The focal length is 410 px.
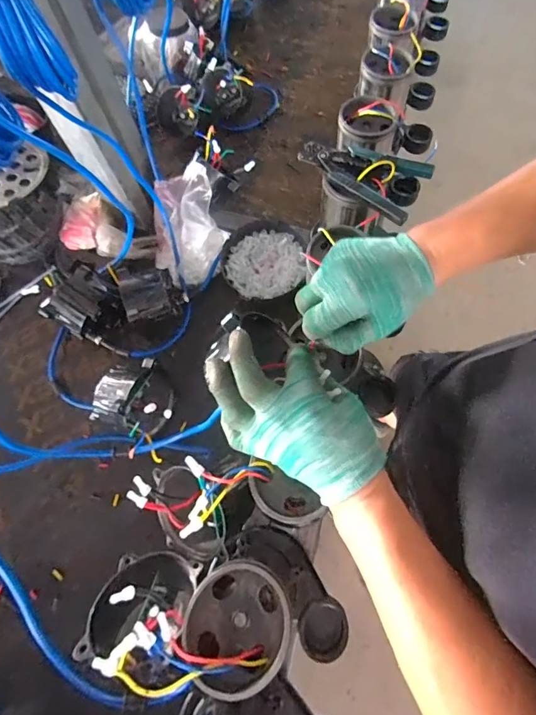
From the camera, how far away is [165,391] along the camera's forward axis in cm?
63.7

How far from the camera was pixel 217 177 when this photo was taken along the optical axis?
26.30 inches

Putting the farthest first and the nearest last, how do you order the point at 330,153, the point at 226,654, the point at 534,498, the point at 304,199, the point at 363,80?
the point at 304,199 > the point at 363,80 > the point at 330,153 > the point at 226,654 > the point at 534,498

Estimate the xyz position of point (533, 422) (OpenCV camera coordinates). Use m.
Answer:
(0.195, 0.044, 0.287)

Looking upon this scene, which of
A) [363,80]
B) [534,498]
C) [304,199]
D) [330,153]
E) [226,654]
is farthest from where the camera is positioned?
[304,199]

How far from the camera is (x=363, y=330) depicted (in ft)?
1.190

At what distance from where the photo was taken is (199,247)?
0.646 m

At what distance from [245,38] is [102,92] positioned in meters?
0.584

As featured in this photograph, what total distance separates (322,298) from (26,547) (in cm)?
51.5

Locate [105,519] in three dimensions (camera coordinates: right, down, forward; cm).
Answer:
(-20.4, 19.8, 61.3)

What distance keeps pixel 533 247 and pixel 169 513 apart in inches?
18.03

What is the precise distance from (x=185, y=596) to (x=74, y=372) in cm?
34.3

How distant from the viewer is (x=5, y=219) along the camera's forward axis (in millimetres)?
612

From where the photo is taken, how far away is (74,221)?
67.1 centimetres

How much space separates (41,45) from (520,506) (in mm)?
542

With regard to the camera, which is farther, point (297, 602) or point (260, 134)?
point (260, 134)

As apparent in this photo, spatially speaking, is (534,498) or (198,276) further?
(198,276)

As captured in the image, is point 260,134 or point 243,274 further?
point 260,134

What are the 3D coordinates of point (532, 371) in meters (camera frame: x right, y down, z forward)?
(0.207, 0.008, 0.299)

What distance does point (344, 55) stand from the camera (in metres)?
0.877

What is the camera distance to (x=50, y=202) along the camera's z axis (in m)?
0.620

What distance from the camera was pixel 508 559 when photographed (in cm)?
28.0

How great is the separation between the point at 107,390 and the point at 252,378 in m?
0.298
